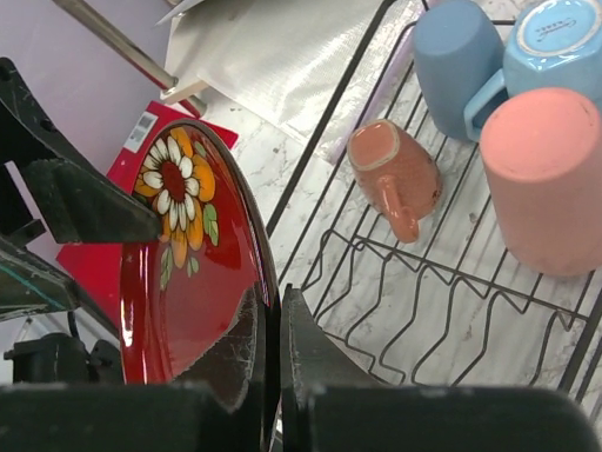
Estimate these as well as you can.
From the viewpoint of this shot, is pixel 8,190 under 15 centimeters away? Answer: No
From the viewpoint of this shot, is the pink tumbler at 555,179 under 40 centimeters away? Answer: Yes
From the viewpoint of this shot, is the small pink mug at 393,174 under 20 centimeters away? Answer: No
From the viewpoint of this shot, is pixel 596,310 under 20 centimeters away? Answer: No
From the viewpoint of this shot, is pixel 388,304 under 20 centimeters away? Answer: No
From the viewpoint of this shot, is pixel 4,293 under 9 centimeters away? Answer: No
